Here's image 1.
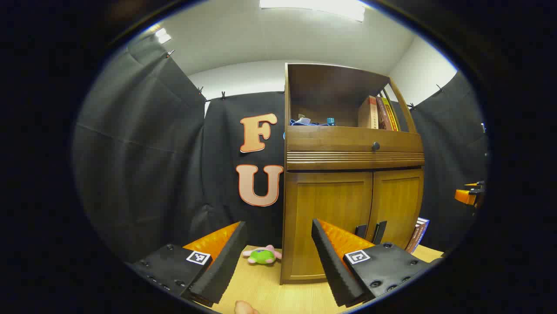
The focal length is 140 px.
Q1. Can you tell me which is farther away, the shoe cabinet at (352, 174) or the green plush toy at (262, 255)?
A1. the green plush toy

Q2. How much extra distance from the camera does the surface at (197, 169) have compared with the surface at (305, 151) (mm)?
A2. 457 mm

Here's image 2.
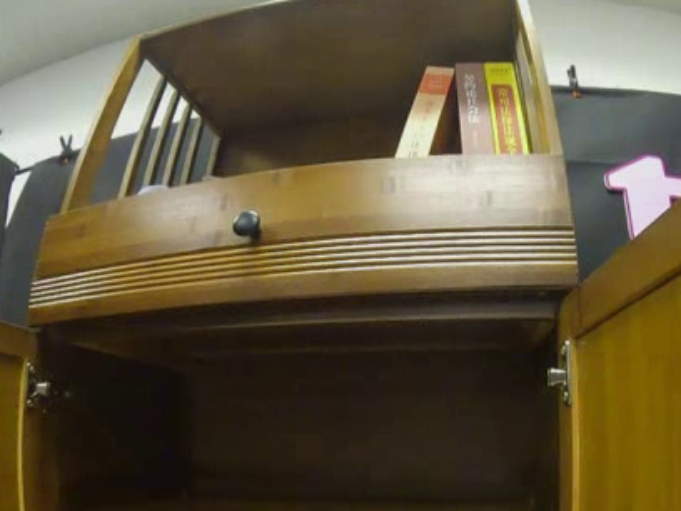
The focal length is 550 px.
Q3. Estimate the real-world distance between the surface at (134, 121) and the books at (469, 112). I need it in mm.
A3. 1163 mm

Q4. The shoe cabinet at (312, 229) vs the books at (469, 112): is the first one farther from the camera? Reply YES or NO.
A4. NO

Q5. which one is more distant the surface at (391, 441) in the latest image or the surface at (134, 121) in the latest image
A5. the surface at (134, 121) in the latest image

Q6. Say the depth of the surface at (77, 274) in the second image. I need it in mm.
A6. 538 mm

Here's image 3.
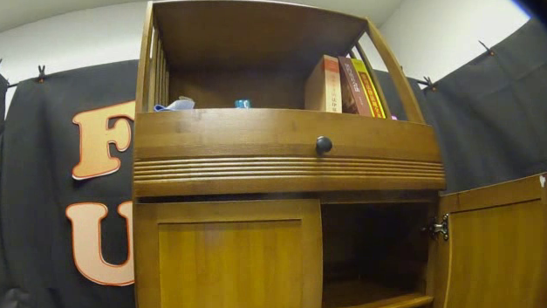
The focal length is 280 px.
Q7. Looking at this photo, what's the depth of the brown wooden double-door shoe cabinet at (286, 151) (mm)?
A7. 395 mm

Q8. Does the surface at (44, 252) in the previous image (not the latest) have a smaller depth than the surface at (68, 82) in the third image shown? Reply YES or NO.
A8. YES

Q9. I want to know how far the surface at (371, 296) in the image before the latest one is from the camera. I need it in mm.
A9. 453 mm

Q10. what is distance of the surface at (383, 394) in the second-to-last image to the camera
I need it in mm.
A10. 797 mm

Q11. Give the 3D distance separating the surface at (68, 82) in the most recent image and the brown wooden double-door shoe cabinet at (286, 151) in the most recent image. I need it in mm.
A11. 1042 mm

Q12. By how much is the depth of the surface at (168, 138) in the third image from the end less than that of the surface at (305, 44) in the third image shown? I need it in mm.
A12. 266 mm

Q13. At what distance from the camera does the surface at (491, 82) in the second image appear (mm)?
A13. 729 mm

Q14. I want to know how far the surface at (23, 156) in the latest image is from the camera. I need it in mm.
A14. 701 mm

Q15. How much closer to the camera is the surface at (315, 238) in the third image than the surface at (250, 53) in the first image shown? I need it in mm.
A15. 1083 mm

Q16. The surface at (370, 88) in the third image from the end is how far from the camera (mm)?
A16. 612 mm

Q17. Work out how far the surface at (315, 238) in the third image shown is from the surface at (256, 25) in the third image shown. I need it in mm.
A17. 688 mm

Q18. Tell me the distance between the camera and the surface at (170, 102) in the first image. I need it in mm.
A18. 557 mm

